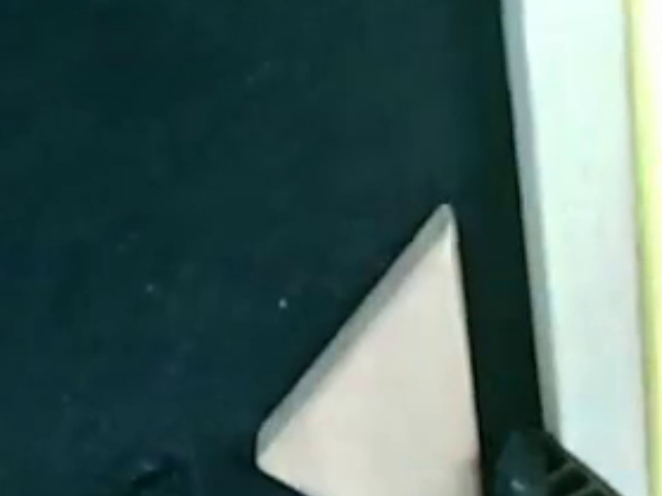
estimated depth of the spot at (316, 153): 11.4 cm
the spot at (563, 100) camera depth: 10.7 cm
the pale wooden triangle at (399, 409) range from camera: 12.4 cm
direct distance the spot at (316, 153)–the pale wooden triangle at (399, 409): 3.2 cm
